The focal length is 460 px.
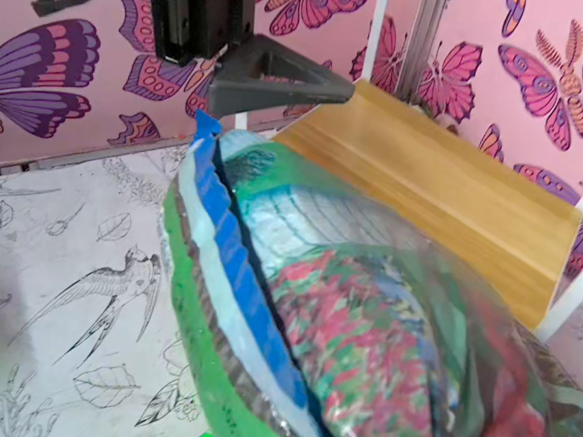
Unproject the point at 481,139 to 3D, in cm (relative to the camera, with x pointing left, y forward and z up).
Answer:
(-34.9, 79.4, 13.6)

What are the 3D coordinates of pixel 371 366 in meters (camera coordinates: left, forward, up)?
(-0.016, 0.087, -0.027)

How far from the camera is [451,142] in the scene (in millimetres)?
478

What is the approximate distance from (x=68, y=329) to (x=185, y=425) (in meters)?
0.160

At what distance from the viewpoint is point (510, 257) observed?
0.383 m

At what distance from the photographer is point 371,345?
91 mm

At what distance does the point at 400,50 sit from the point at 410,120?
0.444 m

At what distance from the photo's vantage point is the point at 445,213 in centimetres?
41.0

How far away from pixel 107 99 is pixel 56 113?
6.4 centimetres

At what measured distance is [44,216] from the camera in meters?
0.647

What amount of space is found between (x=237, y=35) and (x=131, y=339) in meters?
0.377

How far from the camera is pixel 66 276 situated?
1.955 ft

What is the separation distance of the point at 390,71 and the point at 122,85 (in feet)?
1.544

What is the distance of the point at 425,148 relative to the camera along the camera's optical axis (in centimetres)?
46.9

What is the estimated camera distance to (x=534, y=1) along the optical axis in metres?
0.635

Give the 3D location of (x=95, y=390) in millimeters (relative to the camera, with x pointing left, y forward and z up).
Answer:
(182, 513, -158)

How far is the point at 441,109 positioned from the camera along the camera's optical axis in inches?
34.64
